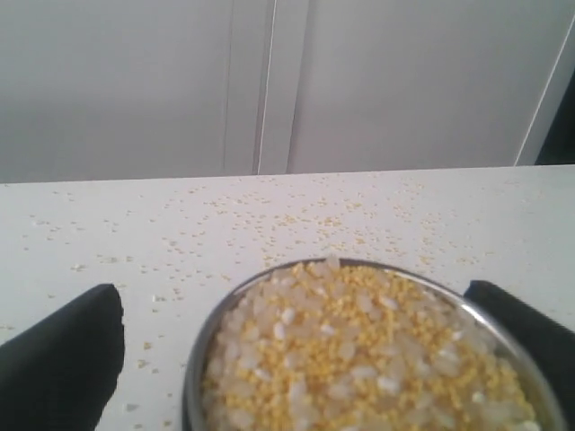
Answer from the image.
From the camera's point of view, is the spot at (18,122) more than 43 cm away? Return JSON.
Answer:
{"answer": true}
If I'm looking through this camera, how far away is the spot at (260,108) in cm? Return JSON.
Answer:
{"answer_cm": 74.8}
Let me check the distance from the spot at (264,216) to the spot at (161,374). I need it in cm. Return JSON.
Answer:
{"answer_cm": 12.3}
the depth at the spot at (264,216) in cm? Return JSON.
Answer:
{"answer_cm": 26.9}
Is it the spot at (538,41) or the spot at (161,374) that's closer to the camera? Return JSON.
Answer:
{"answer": "spot at (161,374)"}
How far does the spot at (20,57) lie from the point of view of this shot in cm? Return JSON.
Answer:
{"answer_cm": 58.9}
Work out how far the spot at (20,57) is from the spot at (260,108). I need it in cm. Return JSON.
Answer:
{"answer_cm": 34.9}
